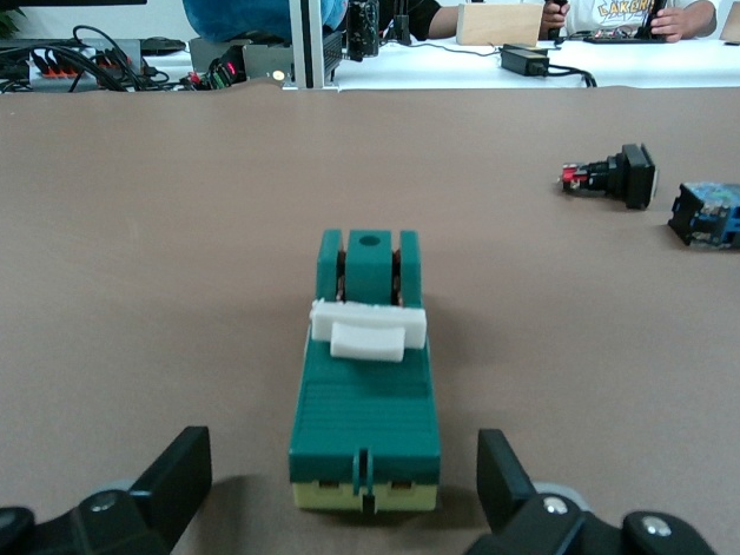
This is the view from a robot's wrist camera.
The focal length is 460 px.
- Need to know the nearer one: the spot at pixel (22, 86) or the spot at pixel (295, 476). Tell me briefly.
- The spot at pixel (295, 476), I think.
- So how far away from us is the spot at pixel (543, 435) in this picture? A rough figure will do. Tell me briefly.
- The depth is 17 centimetres.
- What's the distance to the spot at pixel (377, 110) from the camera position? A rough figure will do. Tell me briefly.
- Close to 56 centimetres.
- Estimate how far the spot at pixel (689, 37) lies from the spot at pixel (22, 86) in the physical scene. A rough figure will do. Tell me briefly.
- They're about 161 centimetres apart.
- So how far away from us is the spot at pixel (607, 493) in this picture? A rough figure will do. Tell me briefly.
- About 15 centimetres from the camera.
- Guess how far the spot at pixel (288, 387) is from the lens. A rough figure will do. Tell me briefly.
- Roughly 19 centimetres from the viewpoint.
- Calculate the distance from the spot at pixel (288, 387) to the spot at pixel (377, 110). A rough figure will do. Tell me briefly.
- About 46 centimetres, straight-line.
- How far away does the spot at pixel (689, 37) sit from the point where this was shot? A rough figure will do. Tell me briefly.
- Depth: 129 centimetres.
